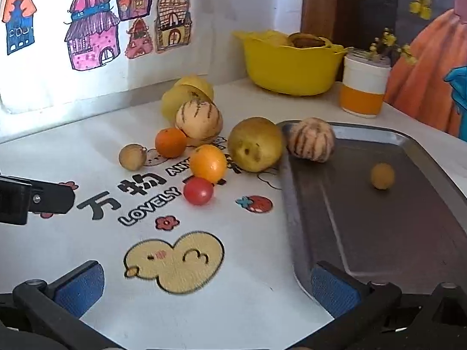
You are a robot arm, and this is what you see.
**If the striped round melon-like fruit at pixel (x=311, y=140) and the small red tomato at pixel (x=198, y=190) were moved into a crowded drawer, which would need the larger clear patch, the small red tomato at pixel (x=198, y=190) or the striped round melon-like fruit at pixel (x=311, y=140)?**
the striped round melon-like fruit

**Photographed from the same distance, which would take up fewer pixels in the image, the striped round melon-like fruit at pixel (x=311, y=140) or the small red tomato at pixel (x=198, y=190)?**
the small red tomato

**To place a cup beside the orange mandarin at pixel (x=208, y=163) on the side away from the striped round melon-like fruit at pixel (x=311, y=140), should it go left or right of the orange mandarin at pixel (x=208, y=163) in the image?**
left

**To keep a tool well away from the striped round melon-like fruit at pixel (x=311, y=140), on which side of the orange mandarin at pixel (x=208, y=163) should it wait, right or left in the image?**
left

